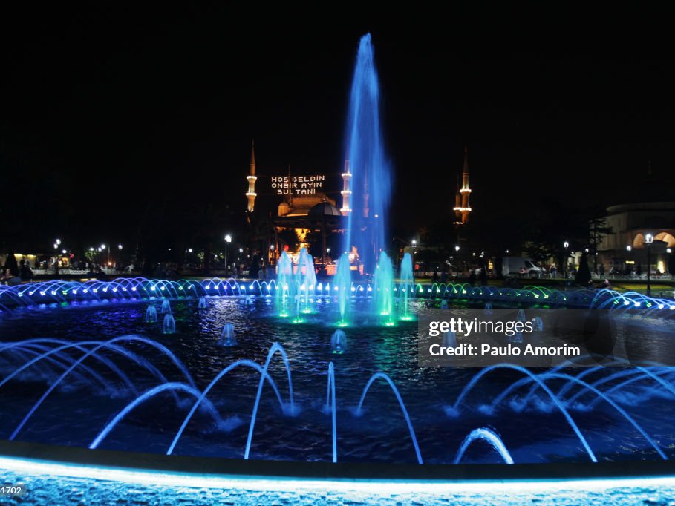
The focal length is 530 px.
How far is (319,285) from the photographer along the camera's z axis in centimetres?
3480

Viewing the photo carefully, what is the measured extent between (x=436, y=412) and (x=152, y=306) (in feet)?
48.9

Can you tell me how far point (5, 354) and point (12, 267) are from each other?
2610 centimetres

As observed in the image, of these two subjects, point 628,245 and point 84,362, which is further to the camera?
point 628,245

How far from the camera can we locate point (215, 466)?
13.6 ft

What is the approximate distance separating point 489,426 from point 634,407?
2437 millimetres

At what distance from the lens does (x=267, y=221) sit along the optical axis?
6260cm

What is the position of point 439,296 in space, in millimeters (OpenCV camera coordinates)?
(5678, 2428, 29606)

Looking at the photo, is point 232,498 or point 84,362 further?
point 84,362

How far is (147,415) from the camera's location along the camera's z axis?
22.5ft

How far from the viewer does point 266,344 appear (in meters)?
12.5

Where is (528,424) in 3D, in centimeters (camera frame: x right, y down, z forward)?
(238, 215, 661)

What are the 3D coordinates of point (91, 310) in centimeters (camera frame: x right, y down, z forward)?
(-907, 213, 1973)

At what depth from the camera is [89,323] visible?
1604 cm

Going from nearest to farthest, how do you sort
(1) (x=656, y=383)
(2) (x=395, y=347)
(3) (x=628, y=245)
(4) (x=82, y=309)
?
(1) (x=656, y=383), (2) (x=395, y=347), (4) (x=82, y=309), (3) (x=628, y=245)

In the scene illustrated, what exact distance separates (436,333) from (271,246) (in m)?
53.9

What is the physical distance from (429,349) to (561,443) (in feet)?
20.4

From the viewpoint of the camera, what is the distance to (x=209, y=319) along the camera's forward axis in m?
17.7

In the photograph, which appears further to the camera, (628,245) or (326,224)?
(628,245)

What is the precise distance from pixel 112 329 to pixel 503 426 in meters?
11.6

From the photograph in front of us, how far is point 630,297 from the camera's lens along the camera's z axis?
2328cm

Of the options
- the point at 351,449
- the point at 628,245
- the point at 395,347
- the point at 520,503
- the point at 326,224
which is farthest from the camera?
the point at 628,245

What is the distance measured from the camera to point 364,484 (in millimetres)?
4037
